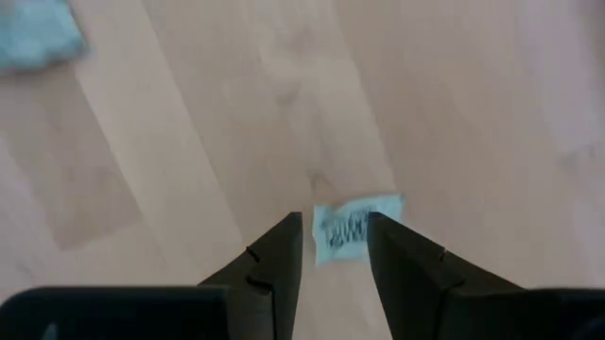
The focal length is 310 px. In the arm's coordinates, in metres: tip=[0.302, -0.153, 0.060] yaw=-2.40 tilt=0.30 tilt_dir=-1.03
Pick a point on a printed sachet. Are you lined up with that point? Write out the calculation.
Printed sachet: at (354, 227)
Spot straight below the gripper: (317, 197)
Offset right in the picture ≈ 0.021 m
Offset up in the picture ≈ -0.017 m
Picture right, in the arm's axes = (cos(yaw), sin(yaw)) = (cos(-2.40), sin(-2.40)) = (-0.737, -0.675)
Picture up, in the arm's axes = (-sin(yaw), cos(yaw)) = (0.675, -0.737)
Move = offset right × picture right + offset up × picture up = 0.021 × (-0.737, -0.675) + (-0.017) × (0.675, -0.737) = (-0.027, -0.002) m
New position = tip + move = (0.302, -0.153) + (-0.027, -0.002) = (0.275, -0.155) m
Length of the move = √((-0.027)² + (-0.002)²) = 0.027 m
Lined up (within 0.02 m)? 0.027 ≥ 0.02, so no
